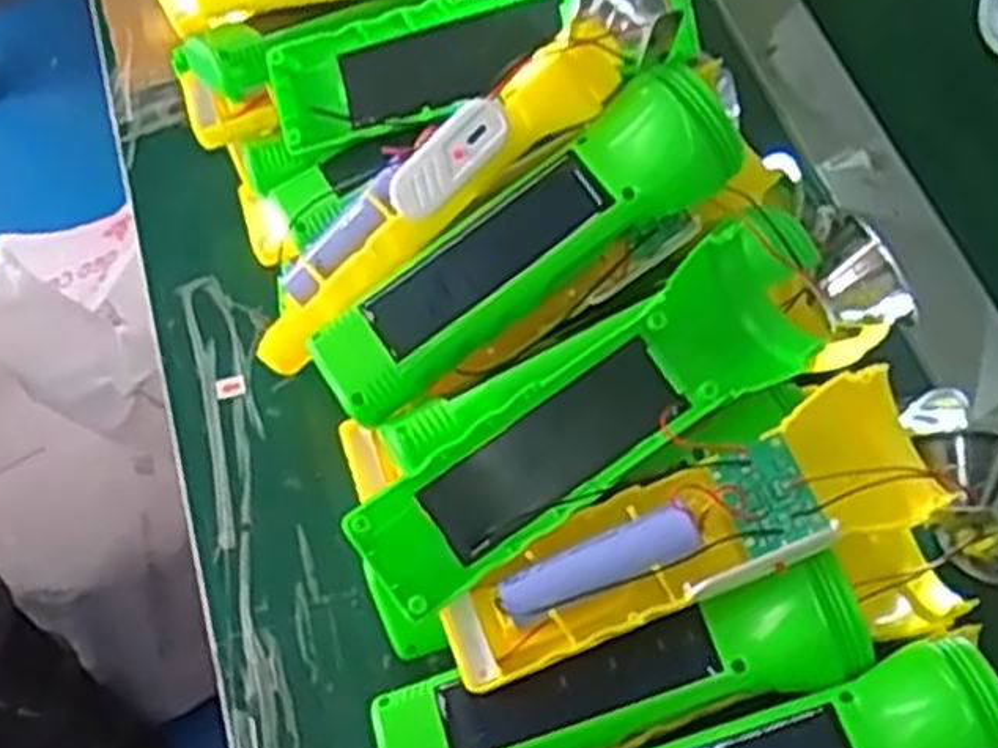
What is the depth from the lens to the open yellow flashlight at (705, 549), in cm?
35.3
